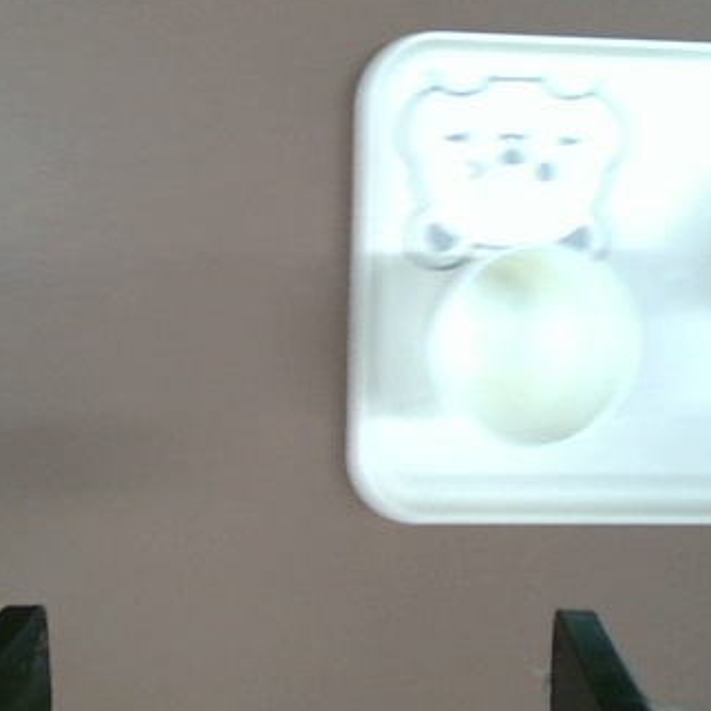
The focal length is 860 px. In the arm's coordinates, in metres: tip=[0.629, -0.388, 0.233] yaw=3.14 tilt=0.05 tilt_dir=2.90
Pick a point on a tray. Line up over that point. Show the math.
Tray: at (667, 455)
Spot straight below the gripper: (307, 414)
Error right in the picture: about 0.172 m
Error up in the picture: about -0.025 m
Picture right, in the arm's axes = (cos(yaw), sin(yaw)) = (cos(3.14), sin(3.14)) = (-1.000, 0.002)
Picture up, in the arm's axes = (-sin(yaw), cos(yaw)) = (-0.002, -1.000)
Move = error right * picture right + error up * picture up = 0.172 * (-1.000, 0.002) + (-0.025) * (-0.002, -1.000) = (-0.172, 0.025) m
Goal = tip + move = (0.629, -0.388) + (-0.172, 0.025) = (0.457, -0.363) m
Distance to move = sqrt((-0.172)^2 + 0.025^2) = 0.174 m
Lined up before the move (within 0.02 m)? 0.174 >= 0.02, so no
